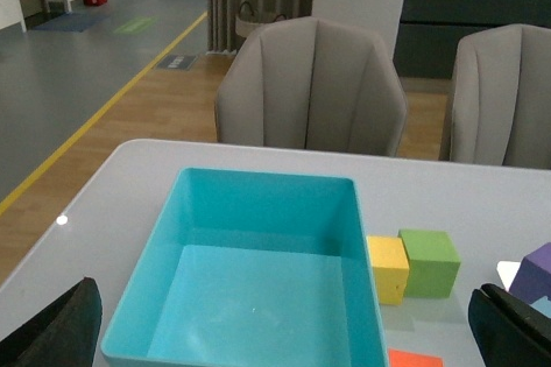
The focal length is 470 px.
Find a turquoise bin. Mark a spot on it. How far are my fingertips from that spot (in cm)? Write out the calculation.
Where the fingertips would meet: at (280, 298), depth ≈ 10.2 cm
Turquoise bin: at (246, 326), depth ≈ 54.1 cm
Forward = object depth − fingertip depth = 54.1 − 10.2 = 43.9 cm
Right of the fingertips ≈ -0.1 cm
Down from the fingertips ≈ 12.6 cm
Total distance = √(forward² + right² + down²) = √(43.9² + (-0.1)² + 12.6²) = 45.7 cm
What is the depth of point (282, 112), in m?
1.031
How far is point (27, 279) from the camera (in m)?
0.611
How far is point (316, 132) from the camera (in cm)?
104.6
